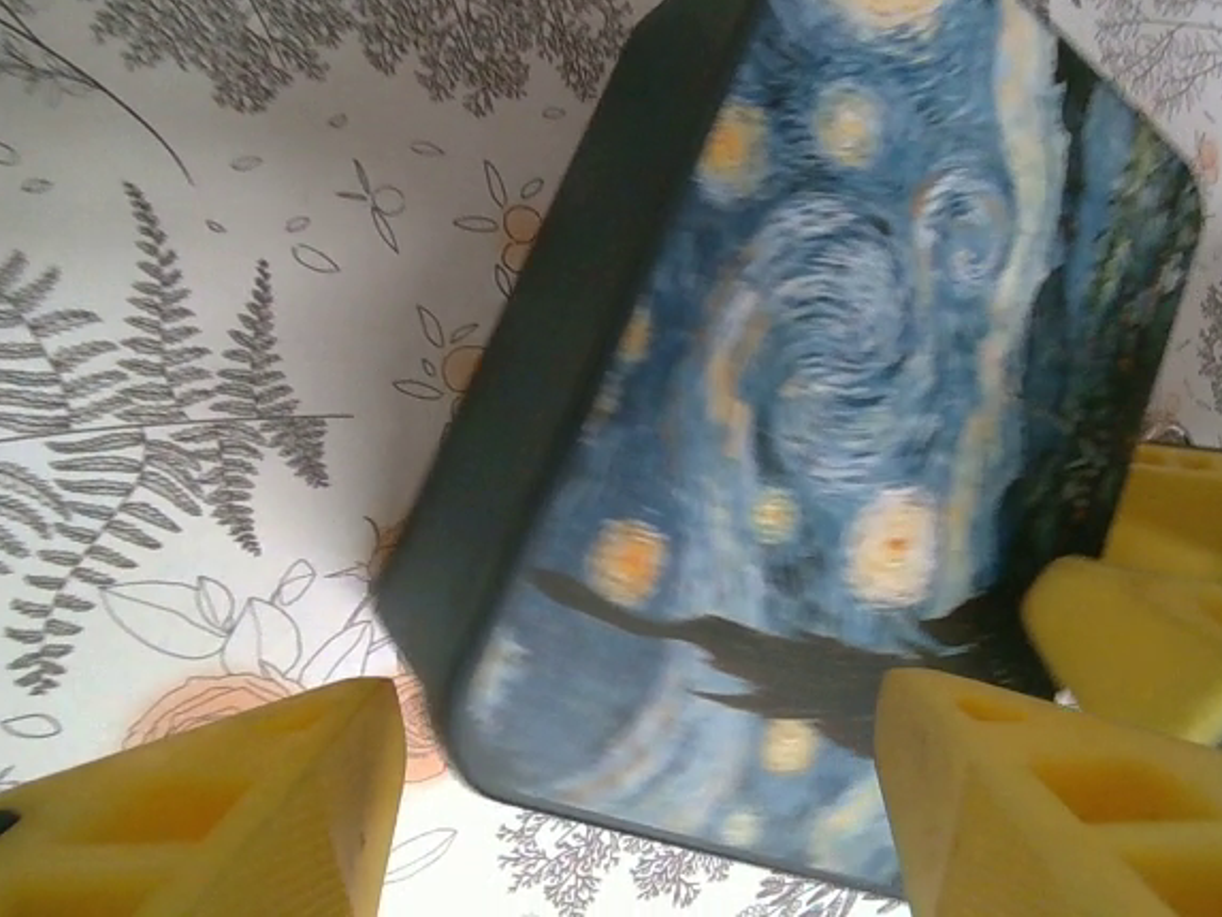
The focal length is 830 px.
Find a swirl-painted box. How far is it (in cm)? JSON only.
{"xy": [815, 378], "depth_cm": 14.4}
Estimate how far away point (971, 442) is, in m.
0.161
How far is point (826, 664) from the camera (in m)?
0.147
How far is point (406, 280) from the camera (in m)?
0.188
